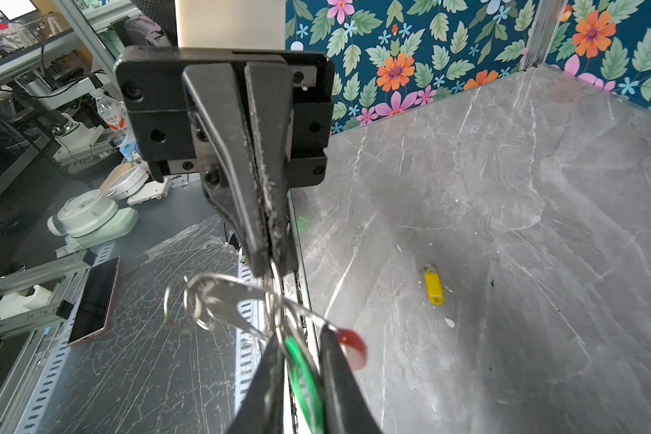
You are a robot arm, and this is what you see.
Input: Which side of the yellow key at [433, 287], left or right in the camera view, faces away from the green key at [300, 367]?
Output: right
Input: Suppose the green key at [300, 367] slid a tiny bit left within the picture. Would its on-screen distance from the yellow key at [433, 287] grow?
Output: yes
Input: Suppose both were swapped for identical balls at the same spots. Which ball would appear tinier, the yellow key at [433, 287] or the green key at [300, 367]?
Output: the yellow key
